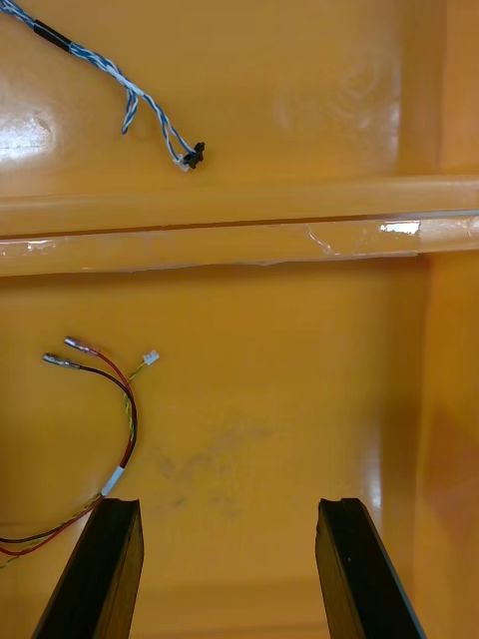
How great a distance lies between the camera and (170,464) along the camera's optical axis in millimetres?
255

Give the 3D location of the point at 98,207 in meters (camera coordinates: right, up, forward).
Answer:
(-0.054, 0.046, 0.161)

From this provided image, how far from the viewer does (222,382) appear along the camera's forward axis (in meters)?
0.24

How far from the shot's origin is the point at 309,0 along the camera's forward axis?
0.20m

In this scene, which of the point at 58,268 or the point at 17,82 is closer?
the point at 58,268

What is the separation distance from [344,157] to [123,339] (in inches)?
6.52

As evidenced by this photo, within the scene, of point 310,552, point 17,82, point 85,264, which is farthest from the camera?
point 310,552

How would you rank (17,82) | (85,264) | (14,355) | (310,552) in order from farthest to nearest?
(310,552) → (14,355) → (17,82) → (85,264)

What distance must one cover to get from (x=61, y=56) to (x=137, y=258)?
0.421ft

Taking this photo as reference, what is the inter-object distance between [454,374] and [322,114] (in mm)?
163

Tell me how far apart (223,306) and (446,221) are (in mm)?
123

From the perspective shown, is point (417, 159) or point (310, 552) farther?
point (310, 552)

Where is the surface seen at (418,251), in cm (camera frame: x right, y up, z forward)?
(8.1, 2.9, 16.9)

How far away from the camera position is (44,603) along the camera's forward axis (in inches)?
10.84

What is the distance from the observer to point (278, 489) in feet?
0.86

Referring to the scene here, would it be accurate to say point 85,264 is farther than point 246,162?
No

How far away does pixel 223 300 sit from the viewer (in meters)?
0.23

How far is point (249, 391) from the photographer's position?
24.7 cm

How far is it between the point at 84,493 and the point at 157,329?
0.12 m

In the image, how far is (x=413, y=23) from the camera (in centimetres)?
20.8

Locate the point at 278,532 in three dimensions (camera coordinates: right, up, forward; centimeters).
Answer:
(3.3, -14.7, 26.9)

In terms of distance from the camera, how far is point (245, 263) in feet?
0.55

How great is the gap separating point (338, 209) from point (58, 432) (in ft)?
0.69
